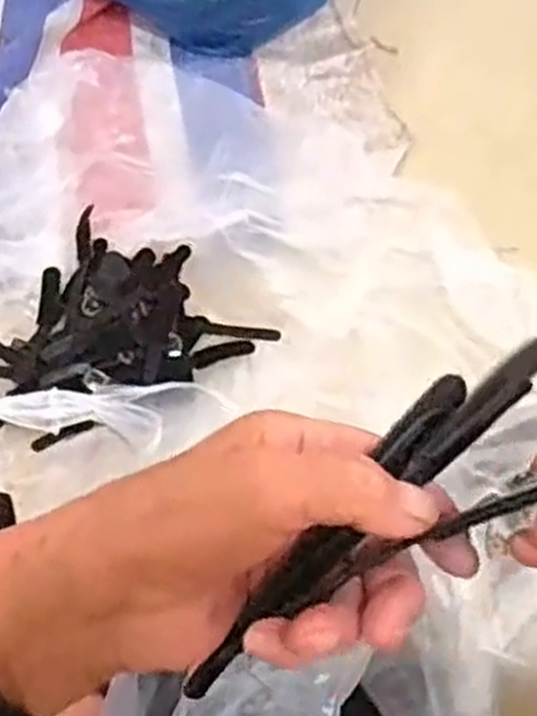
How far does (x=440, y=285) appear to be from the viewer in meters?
0.847

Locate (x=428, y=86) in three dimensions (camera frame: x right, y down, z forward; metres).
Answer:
(0.164, -0.279, 0.916)

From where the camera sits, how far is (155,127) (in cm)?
89.4

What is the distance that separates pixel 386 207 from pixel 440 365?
18.5cm

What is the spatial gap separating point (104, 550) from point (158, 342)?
1.832 feet

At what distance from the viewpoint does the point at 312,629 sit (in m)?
0.263

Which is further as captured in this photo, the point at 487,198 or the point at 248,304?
the point at 487,198

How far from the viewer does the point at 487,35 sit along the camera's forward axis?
3.033 ft

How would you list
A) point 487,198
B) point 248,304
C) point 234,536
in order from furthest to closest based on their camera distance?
point 487,198
point 248,304
point 234,536

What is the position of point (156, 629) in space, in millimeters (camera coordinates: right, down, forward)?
(-34, 80, 269)

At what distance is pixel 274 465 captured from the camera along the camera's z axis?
9.93 inches

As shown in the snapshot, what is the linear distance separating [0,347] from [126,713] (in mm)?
338

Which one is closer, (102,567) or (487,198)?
(102,567)

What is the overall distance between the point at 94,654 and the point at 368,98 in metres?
0.767

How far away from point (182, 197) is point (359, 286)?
19.0 centimetres

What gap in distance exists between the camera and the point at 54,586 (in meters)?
0.252

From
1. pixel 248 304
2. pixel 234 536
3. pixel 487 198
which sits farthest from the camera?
pixel 487 198

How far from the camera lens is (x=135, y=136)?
890 millimetres

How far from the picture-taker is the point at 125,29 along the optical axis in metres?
0.938

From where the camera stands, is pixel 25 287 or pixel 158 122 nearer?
pixel 25 287

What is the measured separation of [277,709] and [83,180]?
0.519 metres

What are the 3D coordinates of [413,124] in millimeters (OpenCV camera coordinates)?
(146, -238, 908)

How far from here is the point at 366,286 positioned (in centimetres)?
83.7
